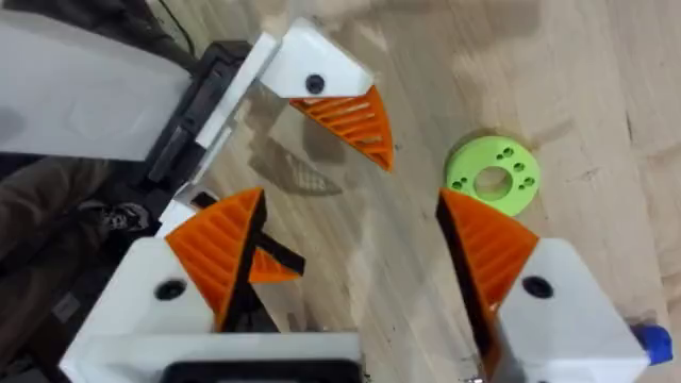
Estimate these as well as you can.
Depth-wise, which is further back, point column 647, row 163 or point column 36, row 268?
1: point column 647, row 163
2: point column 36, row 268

2

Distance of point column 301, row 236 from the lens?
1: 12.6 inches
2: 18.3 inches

2

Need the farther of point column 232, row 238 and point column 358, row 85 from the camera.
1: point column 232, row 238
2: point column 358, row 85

2

